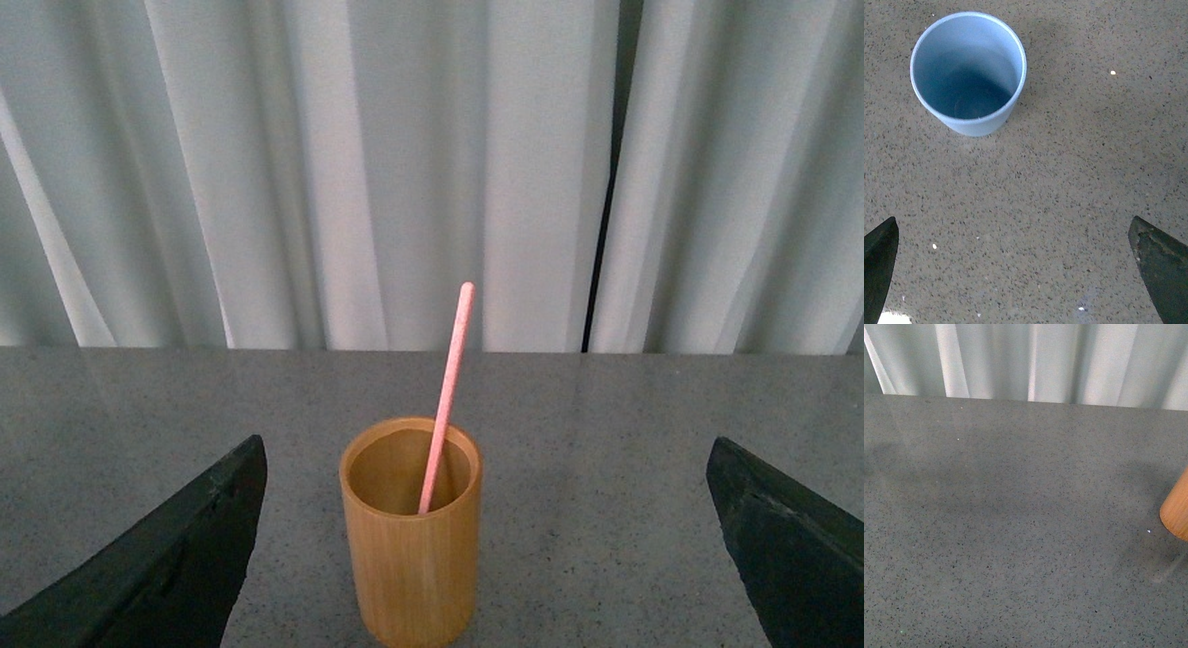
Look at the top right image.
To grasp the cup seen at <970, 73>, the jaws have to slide left.
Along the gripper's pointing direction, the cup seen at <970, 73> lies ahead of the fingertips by 192 millimetres.
